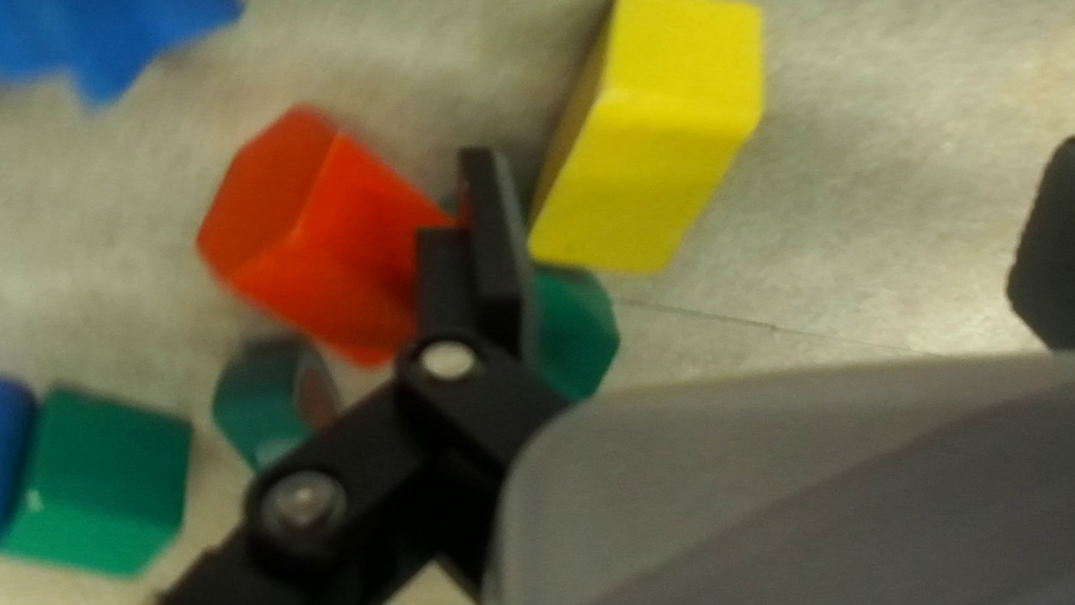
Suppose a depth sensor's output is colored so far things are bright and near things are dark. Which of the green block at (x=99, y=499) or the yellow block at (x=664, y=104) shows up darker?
The yellow block.
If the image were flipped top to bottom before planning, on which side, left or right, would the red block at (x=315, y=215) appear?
Left.
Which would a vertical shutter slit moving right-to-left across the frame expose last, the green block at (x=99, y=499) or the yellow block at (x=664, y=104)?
The green block.
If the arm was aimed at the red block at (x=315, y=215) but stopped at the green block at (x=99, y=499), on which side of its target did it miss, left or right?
Left.
